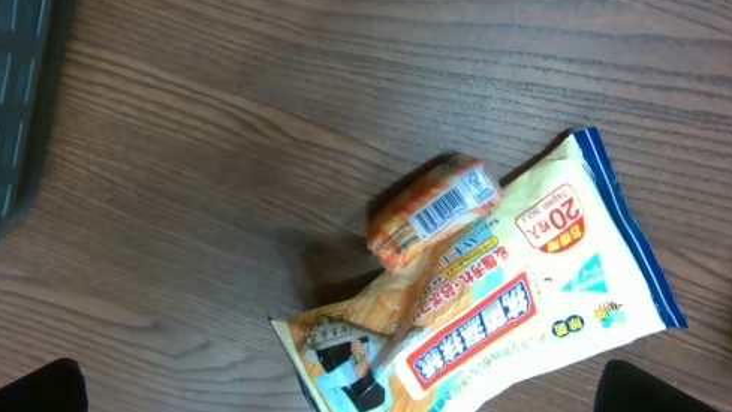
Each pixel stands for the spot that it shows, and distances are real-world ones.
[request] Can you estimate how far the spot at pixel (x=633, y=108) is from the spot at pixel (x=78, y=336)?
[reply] 0.391 metres
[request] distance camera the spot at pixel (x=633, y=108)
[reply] 0.300 metres
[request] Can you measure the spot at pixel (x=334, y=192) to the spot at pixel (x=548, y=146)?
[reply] 0.133 metres
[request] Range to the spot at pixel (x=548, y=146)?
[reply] 0.303 metres
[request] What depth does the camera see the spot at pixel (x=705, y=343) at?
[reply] 0.325 metres
